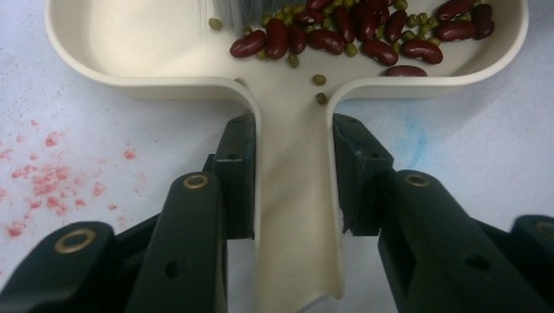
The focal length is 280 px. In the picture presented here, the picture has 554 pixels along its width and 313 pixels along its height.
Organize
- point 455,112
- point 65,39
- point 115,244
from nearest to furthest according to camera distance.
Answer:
point 115,244
point 65,39
point 455,112

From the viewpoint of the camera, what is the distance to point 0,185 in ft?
0.36

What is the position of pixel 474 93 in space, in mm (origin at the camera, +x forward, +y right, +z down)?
(119, 83, -27)

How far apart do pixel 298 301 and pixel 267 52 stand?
89mm

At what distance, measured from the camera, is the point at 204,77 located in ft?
0.29

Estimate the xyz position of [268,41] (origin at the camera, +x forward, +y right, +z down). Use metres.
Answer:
(0.108, -0.003, -0.044)

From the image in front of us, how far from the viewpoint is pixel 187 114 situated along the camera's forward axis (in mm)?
116

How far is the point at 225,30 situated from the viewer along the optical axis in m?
0.11

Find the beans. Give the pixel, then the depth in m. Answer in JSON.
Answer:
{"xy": [365, 30], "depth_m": 0.108}

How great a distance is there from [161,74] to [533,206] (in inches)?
6.07

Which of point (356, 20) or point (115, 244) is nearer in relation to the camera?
point (115, 244)

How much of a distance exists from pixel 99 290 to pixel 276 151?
0.228 ft

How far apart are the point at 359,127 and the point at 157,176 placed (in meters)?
0.08

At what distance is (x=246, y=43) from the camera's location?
4.22 inches

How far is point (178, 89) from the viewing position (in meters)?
0.09

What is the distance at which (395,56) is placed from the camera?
10.7 centimetres

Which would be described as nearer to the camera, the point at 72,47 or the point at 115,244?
the point at 115,244

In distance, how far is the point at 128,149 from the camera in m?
0.11
